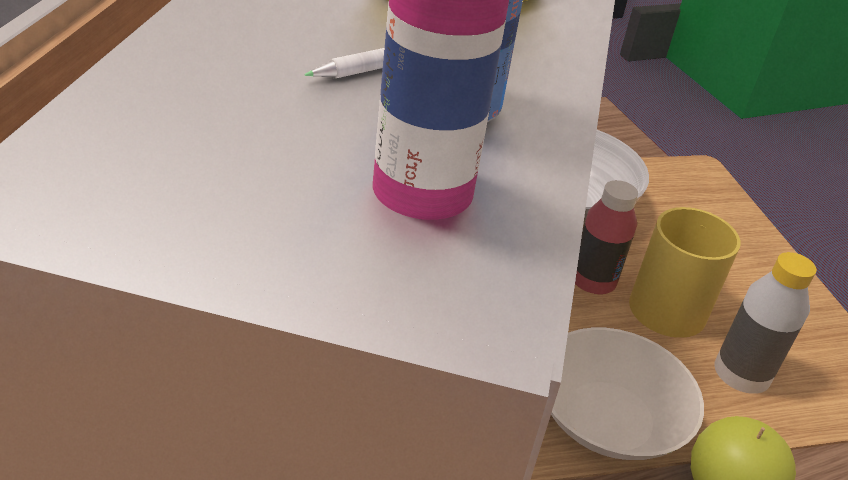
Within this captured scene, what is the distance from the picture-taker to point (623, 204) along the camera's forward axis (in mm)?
760

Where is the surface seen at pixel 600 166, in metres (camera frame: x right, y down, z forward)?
(0.195, -0.081, 0.951)

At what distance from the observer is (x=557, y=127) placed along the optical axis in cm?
41.5

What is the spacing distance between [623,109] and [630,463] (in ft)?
8.211

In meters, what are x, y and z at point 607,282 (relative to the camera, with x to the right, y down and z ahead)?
(0.172, 0.040, 0.809)

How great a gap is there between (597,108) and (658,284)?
362 mm

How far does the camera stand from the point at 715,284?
29.42 inches

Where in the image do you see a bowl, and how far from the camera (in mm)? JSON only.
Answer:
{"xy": [626, 395], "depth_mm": 715}

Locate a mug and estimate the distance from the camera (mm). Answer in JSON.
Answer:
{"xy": [681, 276], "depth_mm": 741}

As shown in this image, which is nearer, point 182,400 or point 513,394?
point 513,394

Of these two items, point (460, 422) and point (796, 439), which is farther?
point (796, 439)

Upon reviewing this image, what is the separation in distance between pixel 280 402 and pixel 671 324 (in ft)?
1.761

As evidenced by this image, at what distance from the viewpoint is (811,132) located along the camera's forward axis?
3049 millimetres

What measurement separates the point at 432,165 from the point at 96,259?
127 millimetres

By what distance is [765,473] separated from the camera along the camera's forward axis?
0.602m

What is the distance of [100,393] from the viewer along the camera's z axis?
0.335 metres

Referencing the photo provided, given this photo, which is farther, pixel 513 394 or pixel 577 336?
pixel 577 336

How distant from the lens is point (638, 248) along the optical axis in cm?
88.0

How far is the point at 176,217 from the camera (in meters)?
0.331
